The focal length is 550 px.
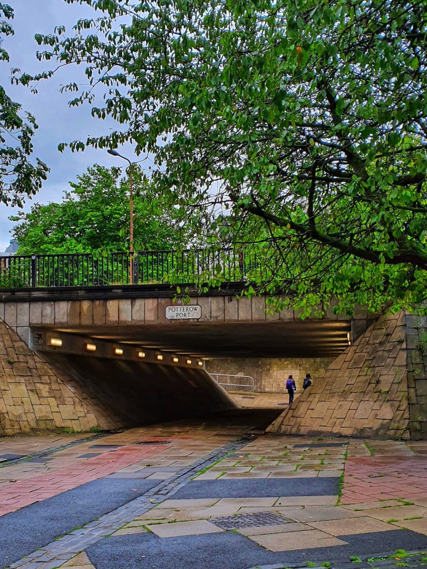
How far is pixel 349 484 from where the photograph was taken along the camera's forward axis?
8055mm

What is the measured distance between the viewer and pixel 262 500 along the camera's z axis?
7.20 m

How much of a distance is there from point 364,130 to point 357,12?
134cm

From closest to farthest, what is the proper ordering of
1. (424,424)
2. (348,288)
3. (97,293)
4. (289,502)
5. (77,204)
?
(289,502)
(348,288)
(424,424)
(97,293)
(77,204)

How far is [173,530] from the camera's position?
580 cm

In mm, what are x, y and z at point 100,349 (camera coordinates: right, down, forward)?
(-4230, 2454, 20797)

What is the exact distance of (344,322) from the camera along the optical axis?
50.8ft

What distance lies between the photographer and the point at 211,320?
620 inches

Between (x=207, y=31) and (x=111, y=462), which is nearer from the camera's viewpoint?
(x=207, y=31)

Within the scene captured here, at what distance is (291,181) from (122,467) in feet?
20.9

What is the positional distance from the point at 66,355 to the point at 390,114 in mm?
15383

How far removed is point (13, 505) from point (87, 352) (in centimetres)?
1266

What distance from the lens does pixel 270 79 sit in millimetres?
5805

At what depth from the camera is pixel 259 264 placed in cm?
1055

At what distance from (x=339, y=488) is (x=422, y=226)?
3812mm

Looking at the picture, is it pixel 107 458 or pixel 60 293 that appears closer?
pixel 107 458

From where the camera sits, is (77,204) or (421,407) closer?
(421,407)

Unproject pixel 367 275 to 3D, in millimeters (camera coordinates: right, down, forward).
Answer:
(2628, -147, 9461)

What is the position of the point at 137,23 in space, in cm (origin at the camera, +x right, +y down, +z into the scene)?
(-113, -390, 825)

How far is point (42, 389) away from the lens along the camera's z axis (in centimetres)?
1606

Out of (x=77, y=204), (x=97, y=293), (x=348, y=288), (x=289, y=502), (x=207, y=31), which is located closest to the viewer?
(x=289, y=502)

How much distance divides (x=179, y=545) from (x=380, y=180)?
4276mm

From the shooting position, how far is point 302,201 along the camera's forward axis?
905 cm
